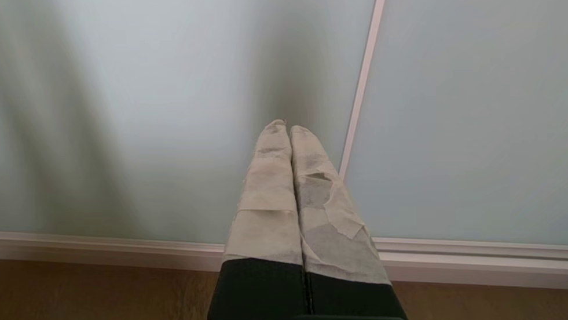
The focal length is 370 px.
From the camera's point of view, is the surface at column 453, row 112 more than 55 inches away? No.
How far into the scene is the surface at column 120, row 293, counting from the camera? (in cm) 81.6
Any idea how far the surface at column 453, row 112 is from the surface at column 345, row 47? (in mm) 210
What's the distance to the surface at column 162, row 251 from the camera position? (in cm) 82.0
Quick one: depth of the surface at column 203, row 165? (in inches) 27.2
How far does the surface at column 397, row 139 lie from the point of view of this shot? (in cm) 64.6
